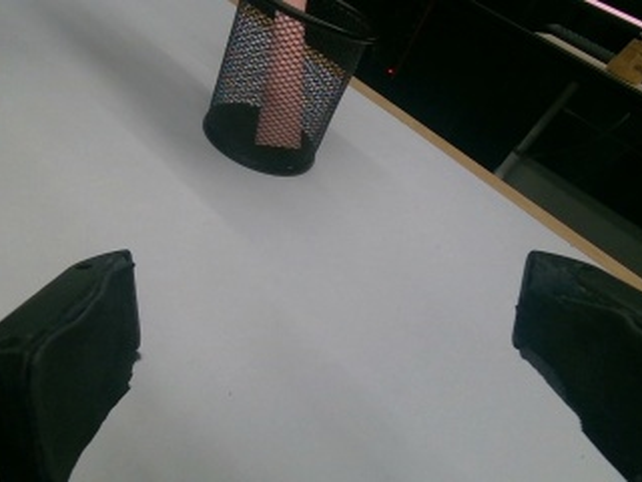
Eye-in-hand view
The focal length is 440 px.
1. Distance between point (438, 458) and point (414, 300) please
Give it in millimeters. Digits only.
91
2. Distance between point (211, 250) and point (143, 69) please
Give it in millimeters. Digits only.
192
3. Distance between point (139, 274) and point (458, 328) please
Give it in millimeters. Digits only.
173
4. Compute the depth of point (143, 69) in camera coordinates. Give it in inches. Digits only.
12.7
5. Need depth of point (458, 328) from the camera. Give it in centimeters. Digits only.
25.1
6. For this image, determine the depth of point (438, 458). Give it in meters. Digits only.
0.181
